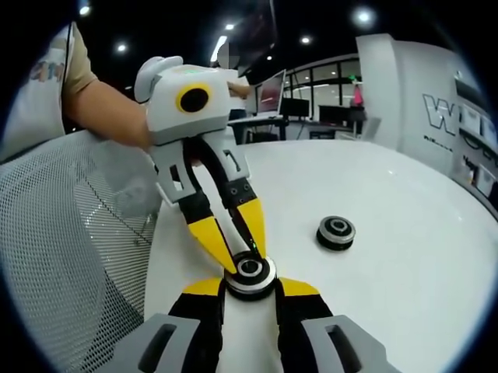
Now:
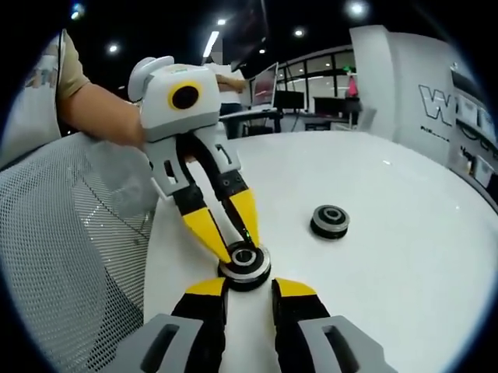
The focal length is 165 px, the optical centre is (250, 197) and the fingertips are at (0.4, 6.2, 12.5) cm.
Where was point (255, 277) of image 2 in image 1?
[260, 289]
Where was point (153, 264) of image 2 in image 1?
[155, 270]
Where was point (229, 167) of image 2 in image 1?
[237, 175]
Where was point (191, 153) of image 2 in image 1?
[197, 157]
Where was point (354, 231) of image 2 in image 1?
[359, 242]
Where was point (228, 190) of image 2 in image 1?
[236, 199]
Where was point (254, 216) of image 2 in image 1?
[262, 226]
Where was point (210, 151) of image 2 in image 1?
[218, 156]
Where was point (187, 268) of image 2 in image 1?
[190, 275]
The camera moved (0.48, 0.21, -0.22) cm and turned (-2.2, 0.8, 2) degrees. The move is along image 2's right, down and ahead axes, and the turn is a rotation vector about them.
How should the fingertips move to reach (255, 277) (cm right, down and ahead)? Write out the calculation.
In image 1: (260, 289)
Lens distortion: too large to triangulate
Depth by eye ≈ 11.0 cm
Right of the camera ≈ 0.3 cm
Down from the camera ≈ 5.9 cm
Offset = (right, down, depth) - fingertips = (0.3, 5.9, 11.0) - (0.4, 6.2, 12.5) = (-0.1, -0.3, -1.5) cm
If I closed now, would that point be between the fingertips? yes
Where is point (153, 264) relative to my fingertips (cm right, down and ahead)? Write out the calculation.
In image 1: (155, 270)
Lens distortion: too large to triangulate
Depth by eye ≈ 13.7 cm
Right of the camera ≈ -9.9 cm
Down from the camera ≈ 6.9 cm
Offset = (right, down, depth) - fingertips = (-9.9, 6.9, 13.7) - (0.4, 6.2, 12.5) = (-10.3, 0.7, 1.2) cm
If I closed now, would that point be between the fingertips? no
